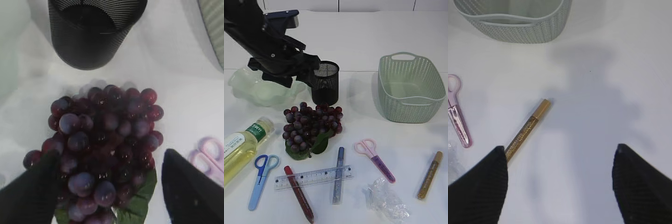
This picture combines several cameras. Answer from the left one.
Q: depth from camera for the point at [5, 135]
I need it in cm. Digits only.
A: 24.3
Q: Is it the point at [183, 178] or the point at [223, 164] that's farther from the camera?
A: point at [223, 164]
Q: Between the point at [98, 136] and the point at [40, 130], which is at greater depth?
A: point at [40, 130]
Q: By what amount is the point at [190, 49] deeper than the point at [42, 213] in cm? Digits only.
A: 21.1
